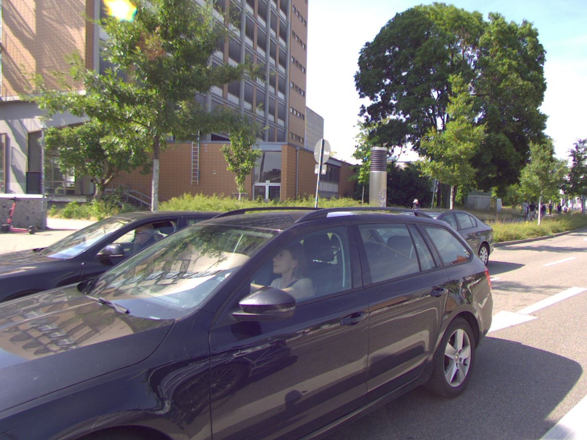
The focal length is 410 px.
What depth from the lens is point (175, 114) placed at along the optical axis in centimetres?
799

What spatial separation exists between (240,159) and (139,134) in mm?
13403

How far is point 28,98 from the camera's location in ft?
23.0

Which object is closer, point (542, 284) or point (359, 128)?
point (542, 284)

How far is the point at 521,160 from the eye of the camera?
35.6 metres

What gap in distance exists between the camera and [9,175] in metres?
29.2

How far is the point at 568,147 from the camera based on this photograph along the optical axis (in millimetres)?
32050

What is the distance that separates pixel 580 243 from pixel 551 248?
3.30m

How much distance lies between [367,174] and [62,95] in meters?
20.6

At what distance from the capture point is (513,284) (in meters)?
7.92

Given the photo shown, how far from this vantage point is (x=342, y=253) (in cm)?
413

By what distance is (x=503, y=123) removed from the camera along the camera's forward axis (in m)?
32.1

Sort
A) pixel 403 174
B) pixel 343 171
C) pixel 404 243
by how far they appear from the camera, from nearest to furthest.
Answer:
pixel 404 243, pixel 343 171, pixel 403 174

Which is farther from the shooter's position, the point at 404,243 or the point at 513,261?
the point at 513,261

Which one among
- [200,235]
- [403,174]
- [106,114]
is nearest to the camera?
[200,235]

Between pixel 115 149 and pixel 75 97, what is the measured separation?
1.19 meters

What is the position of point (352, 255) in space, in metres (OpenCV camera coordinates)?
(0.58, 0.33, 4.00)

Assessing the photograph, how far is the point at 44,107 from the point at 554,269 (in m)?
11.4

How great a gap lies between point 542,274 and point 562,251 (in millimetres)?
6213

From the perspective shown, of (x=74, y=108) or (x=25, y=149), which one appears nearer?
(x=74, y=108)

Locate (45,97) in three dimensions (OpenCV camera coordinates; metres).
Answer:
(-4.37, -2.07, 7.30)

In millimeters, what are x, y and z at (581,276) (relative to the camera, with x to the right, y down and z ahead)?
(6280, 1184, 8823)

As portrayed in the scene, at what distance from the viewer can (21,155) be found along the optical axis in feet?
94.1
